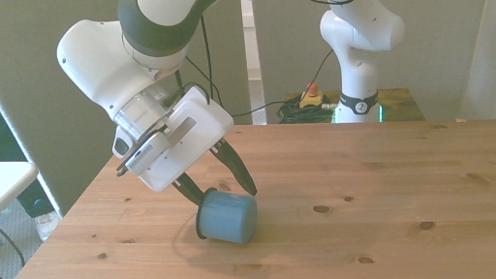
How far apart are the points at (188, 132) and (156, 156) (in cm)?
8.4
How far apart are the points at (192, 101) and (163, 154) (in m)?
0.114
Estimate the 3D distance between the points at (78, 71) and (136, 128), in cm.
10.5
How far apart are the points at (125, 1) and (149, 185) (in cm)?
28.5
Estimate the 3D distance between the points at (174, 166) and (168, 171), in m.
0.020
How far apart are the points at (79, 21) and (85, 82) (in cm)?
8.7
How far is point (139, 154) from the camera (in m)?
0.583
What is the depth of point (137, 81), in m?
0.537
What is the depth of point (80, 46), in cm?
51.0
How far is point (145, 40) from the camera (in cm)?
48.5
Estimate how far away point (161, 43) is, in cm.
49.0
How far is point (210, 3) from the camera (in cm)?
54.3
